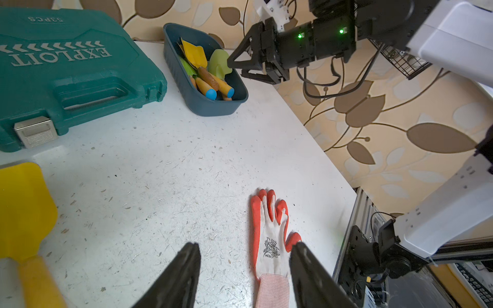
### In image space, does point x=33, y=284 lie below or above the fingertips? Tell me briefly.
In the picture, point x=33, y=284 is below the fingertips.

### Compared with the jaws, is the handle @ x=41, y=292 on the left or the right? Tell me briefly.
Hmm, left.

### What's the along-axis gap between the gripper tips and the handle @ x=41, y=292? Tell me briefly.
About 3.0 cm along the axis.

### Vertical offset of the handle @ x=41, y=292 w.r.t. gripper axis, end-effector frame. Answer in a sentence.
Shift 10.1 cm down to line up.

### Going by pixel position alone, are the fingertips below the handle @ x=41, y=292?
No.

